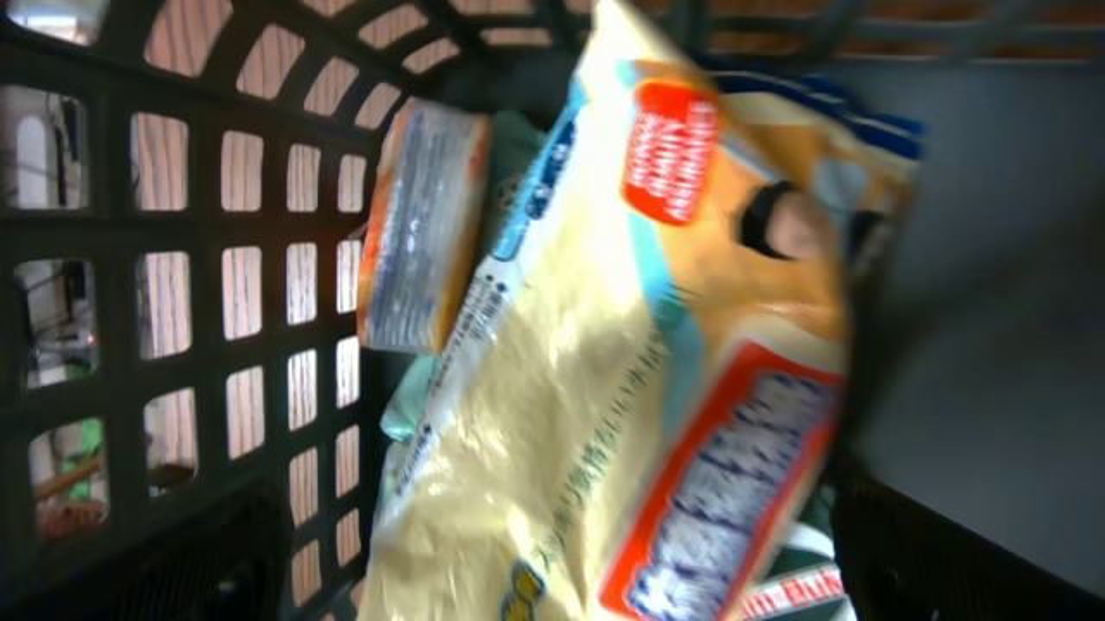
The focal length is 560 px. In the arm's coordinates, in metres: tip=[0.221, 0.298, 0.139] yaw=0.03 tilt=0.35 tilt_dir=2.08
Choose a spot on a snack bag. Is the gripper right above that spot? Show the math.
Snack bag: at (618, 445)
Going straight down, the gripper lands at: (591, 398)
Gap right in the picture ~ 0.008 m
Gap up in the picture ~ -0.011 m
Picture right, in the arm's axes = (cos(yaw), sin(yaw)) = (cos(0.03), sin(0.03)) = (1.000, 0.030)
Picture up, in the arm's axes = (-sin(yaw), cos(yaw)) = (-0.030, 1.000)
Move = gap right * picture right + gap up * picture up = 0.008 * (1.000, 0.030) + (-0.011) * (-0.030, 1.000) = (0.008, -0.011) m
Target = tip + move = (0.221, 0.298) + (0.008, -0.011) = (0.229, 0.287) m
Distance to move = sqrt(0.008**2 + (-0.011)**2) = 0.014 m
Lined up (within 0.02 m)? 0.014 < 0.02, so yes
